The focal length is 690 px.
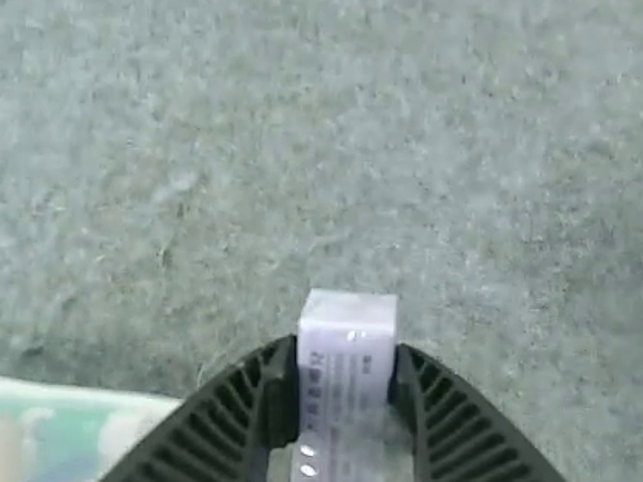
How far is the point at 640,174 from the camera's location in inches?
11.90

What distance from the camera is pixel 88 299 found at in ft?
1.054

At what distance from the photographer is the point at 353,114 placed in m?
0.333

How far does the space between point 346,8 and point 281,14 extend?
0.108ft

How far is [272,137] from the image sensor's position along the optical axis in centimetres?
33.6

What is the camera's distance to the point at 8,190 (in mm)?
347

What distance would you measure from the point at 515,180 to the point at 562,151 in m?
0.026

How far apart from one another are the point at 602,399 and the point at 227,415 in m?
0.211

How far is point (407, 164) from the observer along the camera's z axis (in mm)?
321

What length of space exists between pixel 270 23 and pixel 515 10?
12.3cm

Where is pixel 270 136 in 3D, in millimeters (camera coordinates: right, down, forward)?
(-24, -50, 336)

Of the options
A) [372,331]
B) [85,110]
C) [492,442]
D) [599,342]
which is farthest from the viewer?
[85,110]

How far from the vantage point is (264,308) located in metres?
0.308

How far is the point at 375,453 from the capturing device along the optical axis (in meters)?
0.129

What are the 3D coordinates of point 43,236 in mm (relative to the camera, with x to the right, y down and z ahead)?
(-127, -2, 336)

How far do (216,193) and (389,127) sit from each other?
8.7 centimetres

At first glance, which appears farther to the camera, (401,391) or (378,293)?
(378,293)

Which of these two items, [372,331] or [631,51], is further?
[631,51]

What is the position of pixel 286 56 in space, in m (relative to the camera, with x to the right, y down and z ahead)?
(-0.017, -0.092, 0.350)

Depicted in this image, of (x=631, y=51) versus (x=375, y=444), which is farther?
(x=631, y=51)

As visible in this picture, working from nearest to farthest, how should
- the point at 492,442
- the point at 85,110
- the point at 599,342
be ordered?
the point at 492,442 < the point at 599,342 < the point at 85,110

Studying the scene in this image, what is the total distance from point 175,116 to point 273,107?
4.8 cm

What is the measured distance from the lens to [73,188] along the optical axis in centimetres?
34.2
